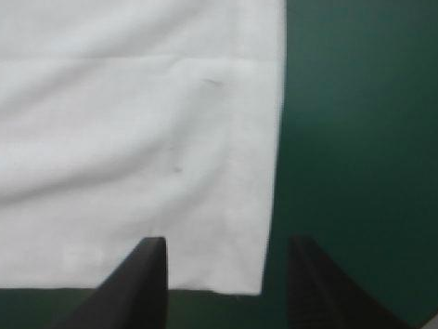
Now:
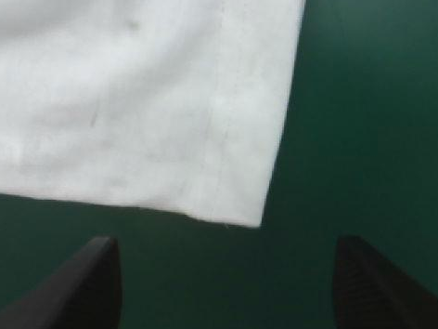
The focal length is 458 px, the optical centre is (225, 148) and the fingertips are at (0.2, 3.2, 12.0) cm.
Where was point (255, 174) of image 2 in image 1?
[255, 257]
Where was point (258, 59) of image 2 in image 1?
[253, 185]
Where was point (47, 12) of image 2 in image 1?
[128, 167]
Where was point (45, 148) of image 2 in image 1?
[119, 252]
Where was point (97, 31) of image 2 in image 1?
[157, 175]
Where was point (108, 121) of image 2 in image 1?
[160, 231]
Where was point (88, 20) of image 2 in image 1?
[151, 170]
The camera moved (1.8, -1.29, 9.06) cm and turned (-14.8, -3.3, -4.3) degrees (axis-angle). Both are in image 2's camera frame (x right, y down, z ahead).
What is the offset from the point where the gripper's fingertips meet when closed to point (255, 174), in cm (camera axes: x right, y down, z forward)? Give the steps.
Same point in image 1: (255, 257)
Lens distortion: small
With the camera's turn undone = (255, 257) rotated by (14.8, 3.3, 4.3) degrees = (277, 140)
Shift in y = 140 - 174 = -34 px
Pixels from centre = 140 - 148 = -8 px
Depth = (focal length * move down - pixels from centre * move ahead) / shift = (458 * (-1.29) - (-8) * 9.06) / (-34) = (-590.82 - (-72.48)) / (-34) = -518.34 / (-34) = 15.2 cm
Right of the camera = (x - centre x) * depth / focal length = (255 - 225) * 15.2 / 458 = 1.0 cm
Down from the camera = (y - centre y) * depth / focal length = (174 - 148) * 15.2 / 458 = 0.9 cm
Offset = (right, down, depth) - fingertips = (1.0, 0.9, 15.2) - (0.2, 3.2, 12.0) = (0.8, -2.3, 3.2) cm
Between the fingers? no
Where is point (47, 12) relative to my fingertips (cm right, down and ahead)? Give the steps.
Same point in image 1: (128, 167)
Lens distortion: small
With the camera's turn undone = (128, 167) rotated by (14.8, 3.3, 4.3) degrees = (157, 41)
Shift in x = 157 - 47 = 110 px
Pixels from centre = 157 - 225 = -68 px
Depth = (focal length * move right - pixels from centre * move ahead) / shift = (458 * 1.8 - (-68) * 9.06) / 110 = (824.4 - (-616.08)) / 110 = 1440.48 / 110 = 13.1 cm
Right of the camera = (x - centre x) * depth / focal length = (47 - 225) * 13.1 / 458 = -5.1 cm
Down from the camera = (y - centre y) * depth / focal length = (12 - 148) * 13.1 / 458 = -3.9 cm
Offset = (right, down, depth) - fingertips = (-5.1, -3.9, 13.1) - (0.2, 3.2, 12.0) = (-5.3, -7.1, 1.1) cm
Between the fingers? no
